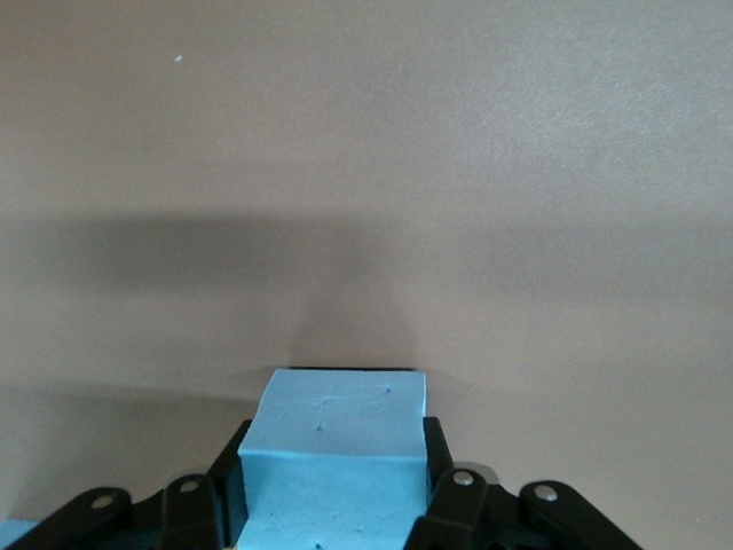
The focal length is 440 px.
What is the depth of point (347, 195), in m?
0.17
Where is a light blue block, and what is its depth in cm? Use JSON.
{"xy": [335, 455], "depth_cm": 12.3}
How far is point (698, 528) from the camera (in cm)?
19.7
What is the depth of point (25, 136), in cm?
17.6
